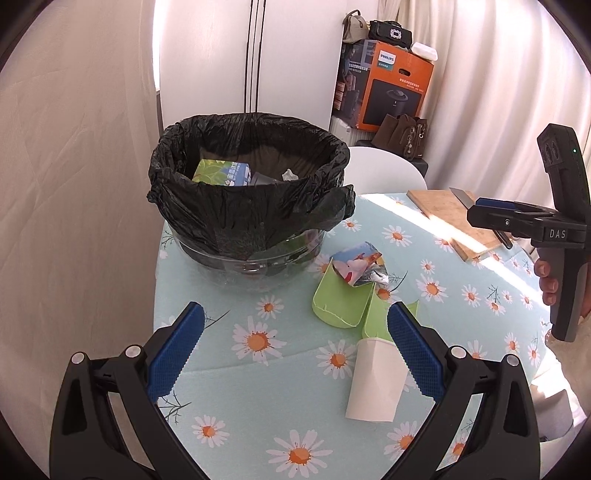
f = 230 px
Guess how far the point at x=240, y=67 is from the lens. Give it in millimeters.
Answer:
That's 905 millimeters.
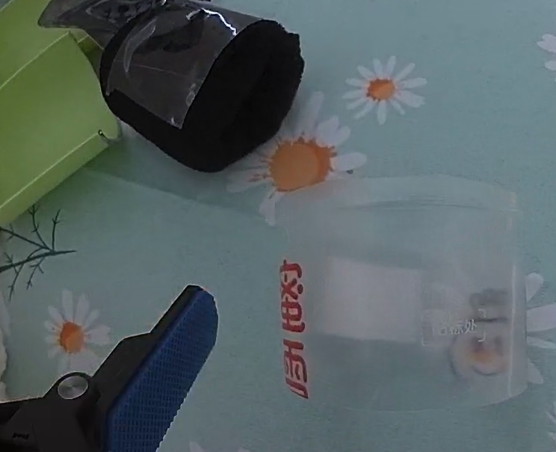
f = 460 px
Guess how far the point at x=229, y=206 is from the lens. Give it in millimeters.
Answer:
That's 198 millimeters.
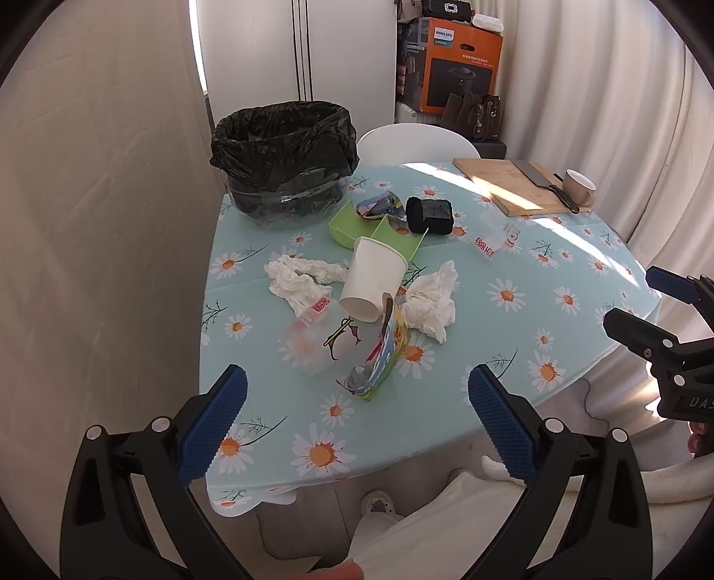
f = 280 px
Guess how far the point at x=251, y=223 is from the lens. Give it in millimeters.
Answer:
That's 482 millimeters.
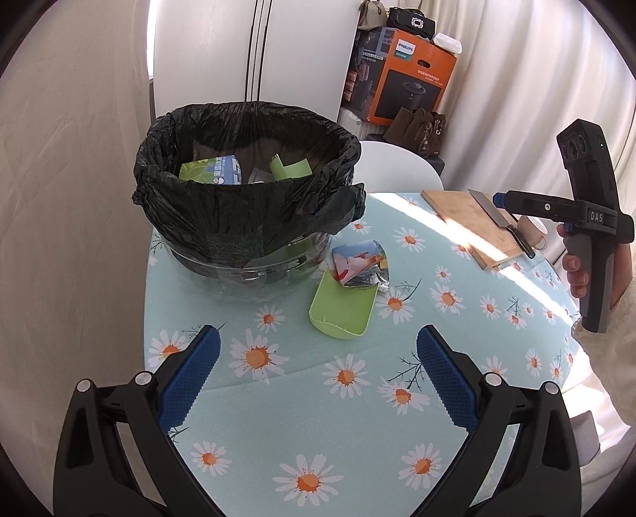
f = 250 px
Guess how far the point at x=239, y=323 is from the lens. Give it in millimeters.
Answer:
That's 279 millimeters.
